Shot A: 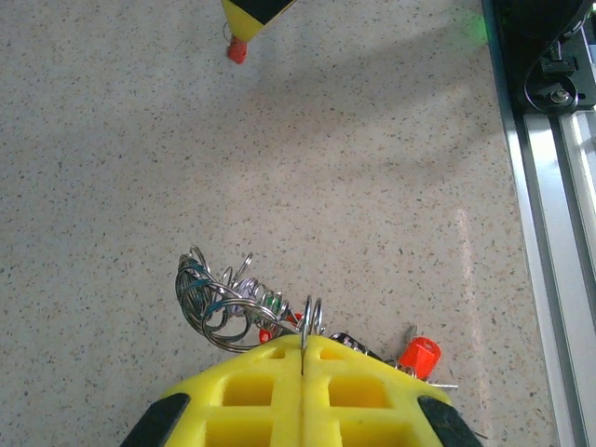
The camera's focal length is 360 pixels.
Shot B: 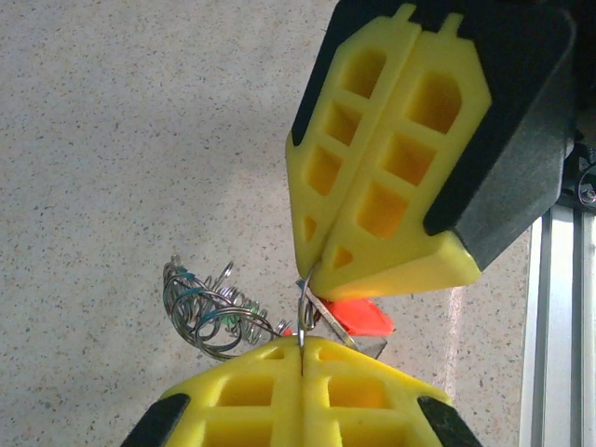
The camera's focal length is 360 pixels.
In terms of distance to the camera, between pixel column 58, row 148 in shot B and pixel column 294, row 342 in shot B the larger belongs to pixel column 58, row 148 in shot B.
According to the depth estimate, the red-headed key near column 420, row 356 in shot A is 25.4 cm from the camera.
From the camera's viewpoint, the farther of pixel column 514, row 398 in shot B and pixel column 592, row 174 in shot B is pixel column 592, row 174 in shot B.
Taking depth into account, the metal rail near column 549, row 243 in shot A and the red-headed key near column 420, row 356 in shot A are 14.3 cm apart.
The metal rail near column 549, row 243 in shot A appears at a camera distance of 28.8 cm.
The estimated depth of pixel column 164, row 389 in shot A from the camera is 27.9 cm.
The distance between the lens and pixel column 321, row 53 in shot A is 36.5 cm.
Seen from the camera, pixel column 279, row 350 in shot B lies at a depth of 8.2 cm.
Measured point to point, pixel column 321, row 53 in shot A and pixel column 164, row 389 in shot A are 33.8 cm apart.
